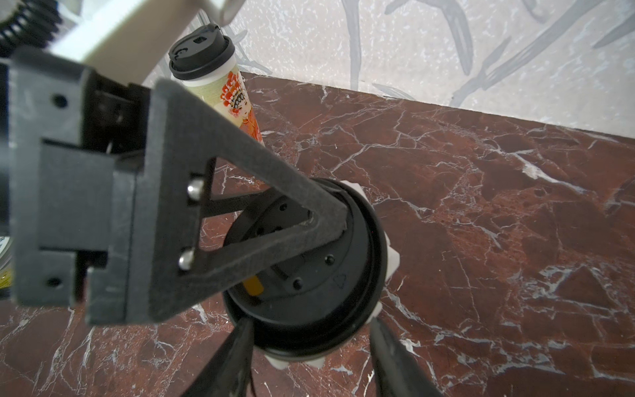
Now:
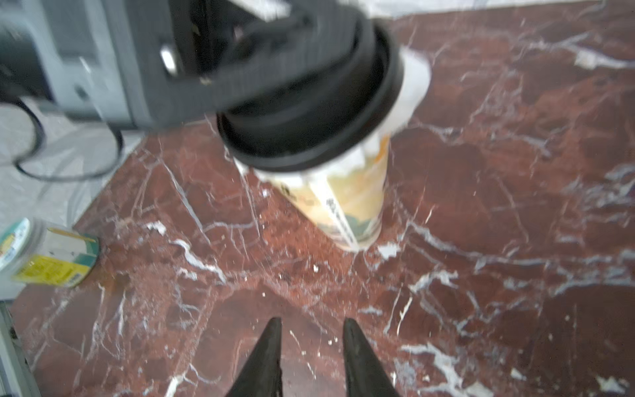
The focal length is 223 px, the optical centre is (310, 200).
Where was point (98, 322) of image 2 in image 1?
[61, 349]
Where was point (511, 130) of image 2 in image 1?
[472, 219]
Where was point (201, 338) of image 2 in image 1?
[173, 379]
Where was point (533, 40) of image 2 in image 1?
[493, 146]
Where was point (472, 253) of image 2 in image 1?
[433, 325]
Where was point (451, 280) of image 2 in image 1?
[415, 349]
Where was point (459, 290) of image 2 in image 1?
[420, 360]
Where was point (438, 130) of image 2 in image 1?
[414, 206]
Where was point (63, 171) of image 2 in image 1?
hidden
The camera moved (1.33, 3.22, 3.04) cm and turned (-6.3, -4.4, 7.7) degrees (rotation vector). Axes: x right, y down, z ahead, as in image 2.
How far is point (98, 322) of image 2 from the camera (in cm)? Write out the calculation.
Same point in image 1: (61, 349)
Lens distortion: small, but non-square pixels can throw off triangulation
Depth ≈ 31.2 cm
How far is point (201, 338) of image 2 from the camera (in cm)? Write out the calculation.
Same point in image 1: (173, 379)
Lens distortion: small, but non-square pixels can throw off triangulation
Depth ≈ 25.3 cm
